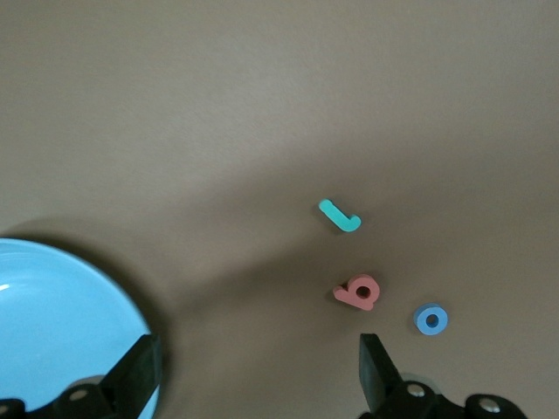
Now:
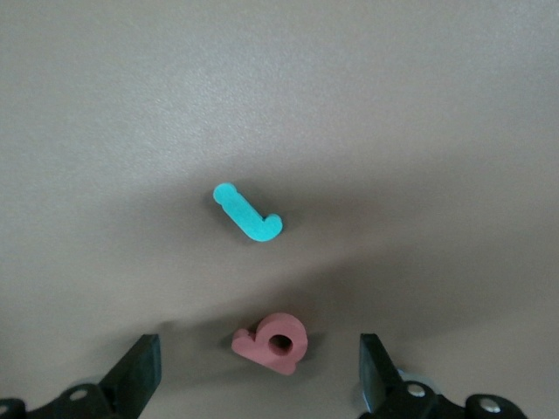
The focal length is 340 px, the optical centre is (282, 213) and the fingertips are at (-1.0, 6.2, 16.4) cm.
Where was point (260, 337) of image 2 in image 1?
[351, 289]
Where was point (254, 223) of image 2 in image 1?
[344, 221]
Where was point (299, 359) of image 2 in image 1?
[374, 300]
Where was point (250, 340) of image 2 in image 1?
[344, 290]
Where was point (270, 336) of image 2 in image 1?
[357, 287]
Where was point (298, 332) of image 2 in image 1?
[373, 284]
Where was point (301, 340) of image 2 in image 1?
[376, 289]
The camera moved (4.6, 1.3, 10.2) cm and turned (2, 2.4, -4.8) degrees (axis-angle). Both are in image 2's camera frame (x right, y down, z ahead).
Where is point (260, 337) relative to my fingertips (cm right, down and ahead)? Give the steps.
In image 1: (351, 289)
Lens distortion: small
With the camera's turn undone = (351, 289) rotated by (-2, -2.4, 4.8) degrees = (330, 306)
Parallax in x = 330 − 260 = 70 px
Pixels from centre = 330 − 282 = 48 px
Depth = (focal length × move right − pixels from centre × move ahead) ÷ parallax = (340 × 4.6 − 48 × 10.2) ÷ 70 = (1564 − 489.6) ÷ 70 = 1074.4 ÷ 70 = 15.3 cm
Right of the camera = (x − centre x) × depth ÷ focal length = (260 − 282) × 15.3 ÷ 340 = -1.0 cm
Down from the camera = (y − centre y) × depth ÷ focal length = (337 − 213) × 15.3 ÷ 340 = 5.6 cm
Offset = (right, down, depth) − fingertips = (-1.0, 5.6, 15.3) − (-1.0, 6.2, 16.4) = (0.0, -0.6, -1.1) cm
Would the fingertips close on that exact spot? yes
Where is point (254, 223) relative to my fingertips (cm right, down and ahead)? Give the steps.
In image 1: (344, 221)
Lens distortion: small
With the camera's turn undone = (344, 221) rotated by (-2, -2.4, 4.8) degrees = (328, 237)
Parallax in x = 328 − 254 = 74 px
Pixels from centre = 328 − 282 = 46 px
Depth = (focal length × move right − pixels from centre × move ahead) ÷ parallax = (340 × 4.6 − 46 × 10.2) ÷ 74 = (1564 − 469.2) ÷ 74 = 1094.8 ÷ 74 = 14.8 cm
Right of the camera = (x − centre x) × depth ÷ focal length = (254 − 282) × 14.8 ÷ 340 = -1.2 cm
Down from the camera = (y − centre y) × depth ÷ focal length = (223 − 213) × 14.8 ÷ 340 = 0.4 cm
Offset = (right, down, depth) − fingertips = (-1.2, 0.4, 14.8) − (-1.0, 6.2, 16.4) = (-0.2, -5.8, -1.6) cm
Would the fingertips close on that exact spot? no
